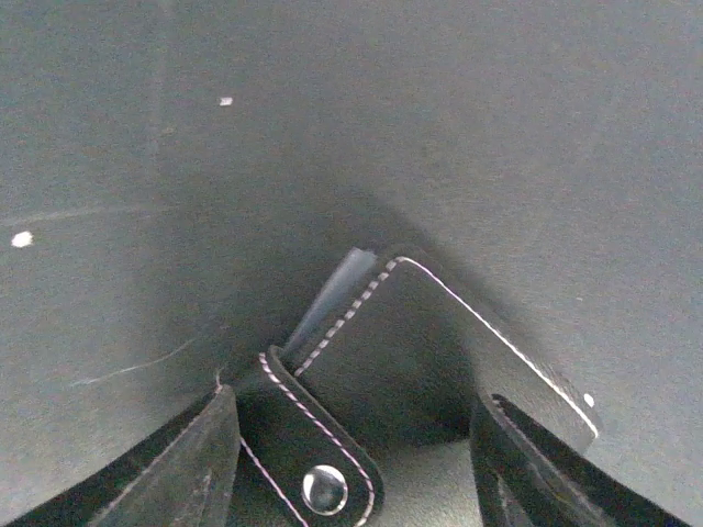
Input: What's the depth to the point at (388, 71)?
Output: 0.114 m.
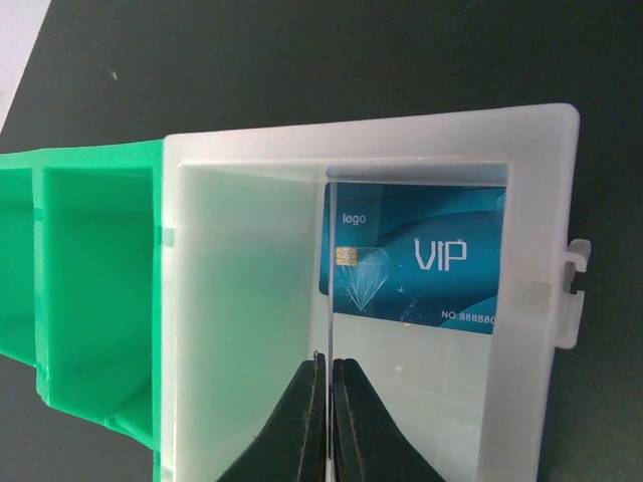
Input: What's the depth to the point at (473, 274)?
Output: 0.148 m.
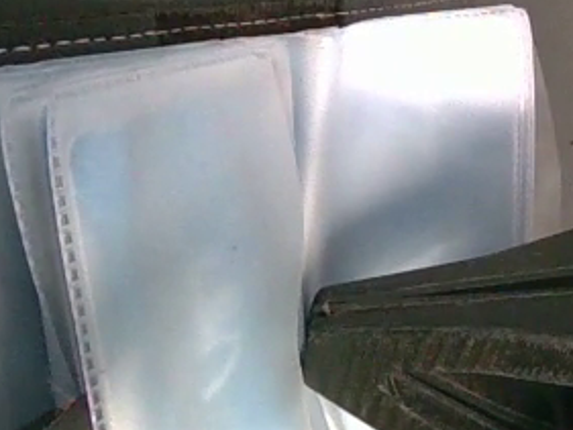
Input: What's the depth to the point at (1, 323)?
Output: 0.098 m.
